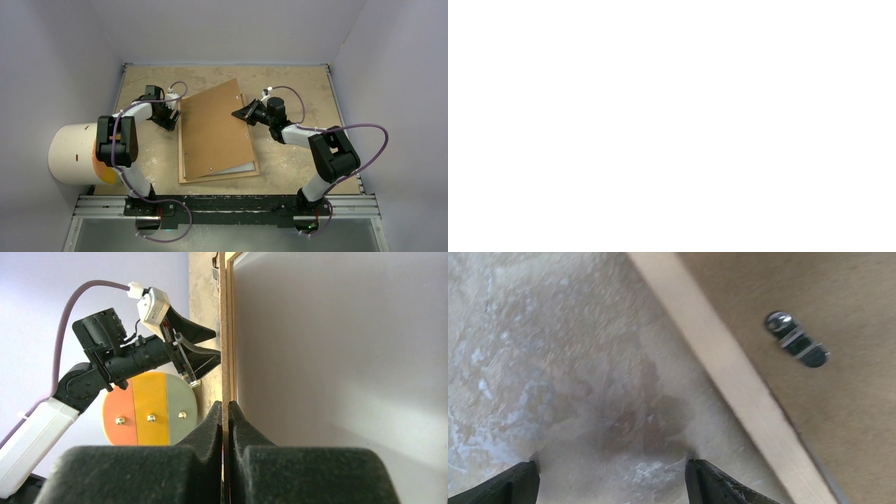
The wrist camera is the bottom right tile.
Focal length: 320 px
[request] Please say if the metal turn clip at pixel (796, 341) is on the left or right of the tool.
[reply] Right
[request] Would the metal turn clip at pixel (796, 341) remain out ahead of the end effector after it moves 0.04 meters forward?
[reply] No
